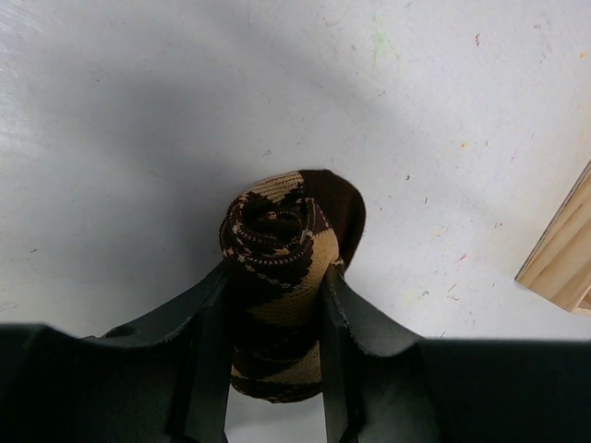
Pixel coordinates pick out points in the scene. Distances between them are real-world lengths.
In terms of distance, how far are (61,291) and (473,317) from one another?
0.31 m

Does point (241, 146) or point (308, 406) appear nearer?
point (241, 146)

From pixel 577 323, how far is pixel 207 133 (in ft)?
1.94

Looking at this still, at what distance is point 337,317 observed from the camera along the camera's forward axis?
0.09m

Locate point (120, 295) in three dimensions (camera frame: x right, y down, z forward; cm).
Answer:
(-6.9, 2.9, 14.4)

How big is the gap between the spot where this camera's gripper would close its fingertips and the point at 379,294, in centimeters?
10.6

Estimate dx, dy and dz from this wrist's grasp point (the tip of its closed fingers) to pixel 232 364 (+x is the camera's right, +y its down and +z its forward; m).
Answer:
(-0.018, 0.037, -0.008)

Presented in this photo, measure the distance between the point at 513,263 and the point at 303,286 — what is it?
0.27 metres

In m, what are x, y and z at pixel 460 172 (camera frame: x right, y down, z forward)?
(0.101, -0.032, 0.219)

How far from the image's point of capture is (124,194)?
0.420 ft

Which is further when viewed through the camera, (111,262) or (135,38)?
(111,262)

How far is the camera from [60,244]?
4.90 inches

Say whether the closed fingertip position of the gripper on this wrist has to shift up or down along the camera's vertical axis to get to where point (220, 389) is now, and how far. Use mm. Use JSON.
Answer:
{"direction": "down", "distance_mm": 32}

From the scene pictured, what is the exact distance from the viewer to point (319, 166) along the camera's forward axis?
165 millimetres

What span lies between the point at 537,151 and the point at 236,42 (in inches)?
9.15

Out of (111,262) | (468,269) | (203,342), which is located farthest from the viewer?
(468,269)

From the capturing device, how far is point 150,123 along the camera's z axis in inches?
4.81

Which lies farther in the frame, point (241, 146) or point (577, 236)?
point (577, 236)

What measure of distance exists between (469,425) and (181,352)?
0.184 ft

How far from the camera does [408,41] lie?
0.525 feet

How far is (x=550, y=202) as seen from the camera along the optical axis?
0.30m

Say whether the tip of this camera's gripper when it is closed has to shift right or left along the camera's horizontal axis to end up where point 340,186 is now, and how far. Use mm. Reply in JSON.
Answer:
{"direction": "right", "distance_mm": 28}

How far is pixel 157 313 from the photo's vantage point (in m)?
0.09

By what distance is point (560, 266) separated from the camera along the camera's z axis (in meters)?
0.30

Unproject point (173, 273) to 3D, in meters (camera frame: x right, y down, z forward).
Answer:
(-0.051, 0.021, 0.151)

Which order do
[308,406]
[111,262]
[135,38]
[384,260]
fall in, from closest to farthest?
[135,38], [111,262], [384,260], [308,406]

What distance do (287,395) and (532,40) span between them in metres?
0.23
